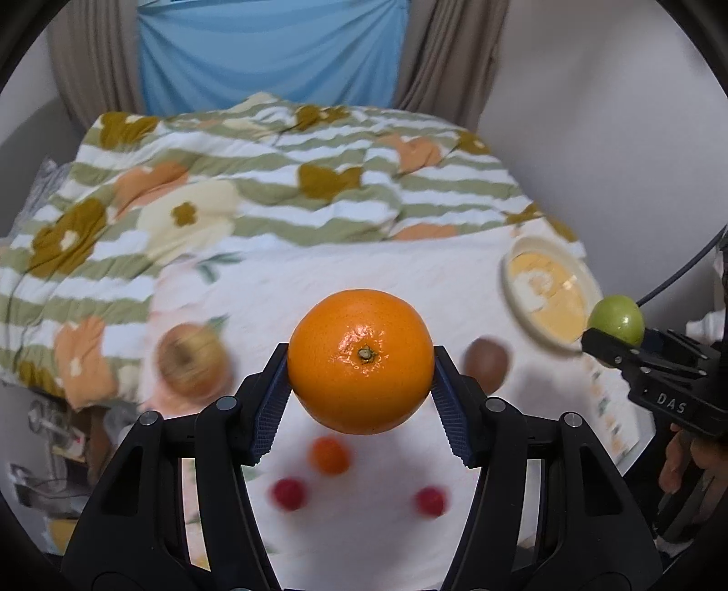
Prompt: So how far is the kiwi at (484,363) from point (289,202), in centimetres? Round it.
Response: 58 cm

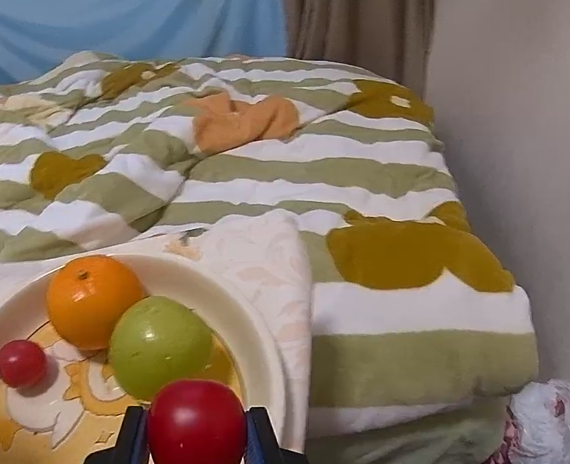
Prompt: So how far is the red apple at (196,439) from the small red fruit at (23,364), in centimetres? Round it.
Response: 16 cm

